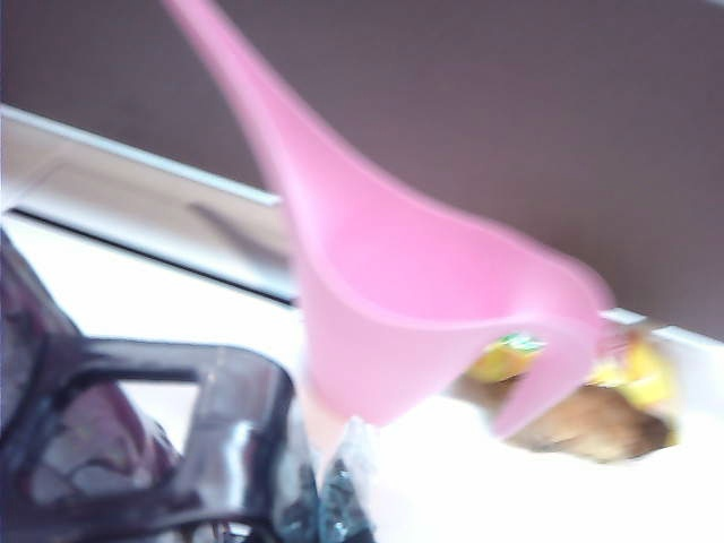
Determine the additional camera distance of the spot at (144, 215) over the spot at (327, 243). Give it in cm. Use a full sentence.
The distance from the camera to the spot at (144, 215) exceeds that to the spot at (327, 243) by 21.6 centimeters.
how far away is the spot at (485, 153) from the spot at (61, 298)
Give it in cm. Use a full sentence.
The distance of the spot at (61, 298) from the spot at (485, 153) is about 40.9 centimeters.
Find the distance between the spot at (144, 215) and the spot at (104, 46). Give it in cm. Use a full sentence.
The vector from the spot at (144, 215) to the spot at (104, 46) has a length of 16.9 centimeters.
